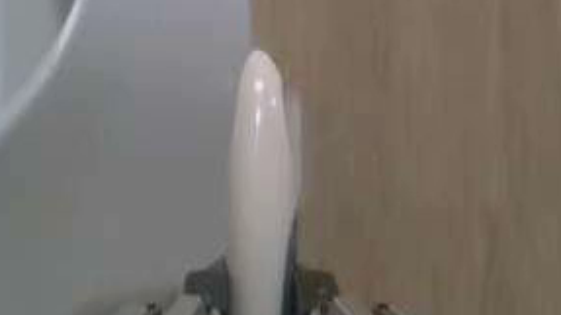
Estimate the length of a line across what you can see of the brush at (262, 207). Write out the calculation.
Real span ≈ 2.1 cm
Edge pixels: (230, 207), (296, 208)
Span in the image = √((296 - 230)² + (208 - 207)²) = 66 px
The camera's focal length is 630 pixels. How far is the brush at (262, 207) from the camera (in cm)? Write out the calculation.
Depth = focal length × real span / span in the image = 630 × 2.1 / 66 = 20.0 cm
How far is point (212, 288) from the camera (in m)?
0.18
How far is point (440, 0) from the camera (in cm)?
62.0
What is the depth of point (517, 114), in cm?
55.4
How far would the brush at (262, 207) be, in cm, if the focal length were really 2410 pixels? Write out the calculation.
Depth = focal length × real span / span in the image = 2410 × 2.1 / 66 = 76.7 cm
